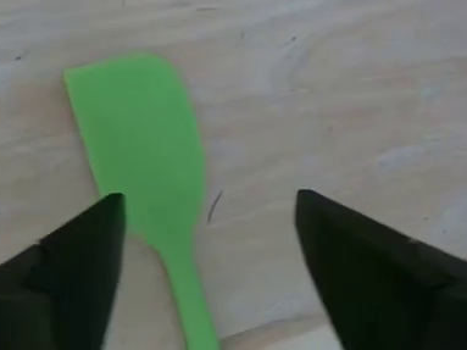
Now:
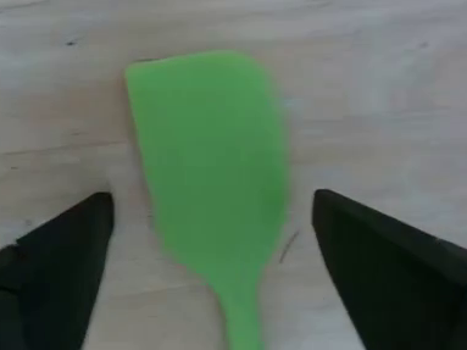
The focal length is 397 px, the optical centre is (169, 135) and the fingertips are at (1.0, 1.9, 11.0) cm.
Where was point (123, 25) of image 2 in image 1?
[56, 41]
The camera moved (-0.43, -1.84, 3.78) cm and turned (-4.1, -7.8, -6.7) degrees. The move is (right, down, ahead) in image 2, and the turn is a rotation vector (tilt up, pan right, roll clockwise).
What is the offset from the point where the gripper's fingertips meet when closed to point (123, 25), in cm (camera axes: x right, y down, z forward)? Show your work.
Match in image 1: (56, 41)
Lens distortion: small
Without the rotation = (56, 41) rotated by (4.1, 7.8, 6.7) degrees = (124, 4)
Shift in y = 4 - 25 = -21 px
Pixels from centre = 4 - 135 = -131 px
Depth = (focal length * move down - pixels from centre * move ahead) / shift = (397 * (-1.84) - (-131) * 3.78) / (-21) = (-730.48 - (-495.18)) / (-21) = -235.3 / (-21) = 11.2 cm
Right of the camera = (x - centre x) * depth / focal length = (123 - 169) * 11.2 / 397 = -1.3 cm
Down from the camera = (y - centre y) * depth / focal length = (25 - 135) * 11.2 / 397 = -3.1 cm
From the fingertips = (right, down, depth) - fingertips = (-1.3, -3.1, 11.2) - (1.0, 1.9, 11.0) = (-2.3, -5.0, 0.2) cm
Between the fingers? no
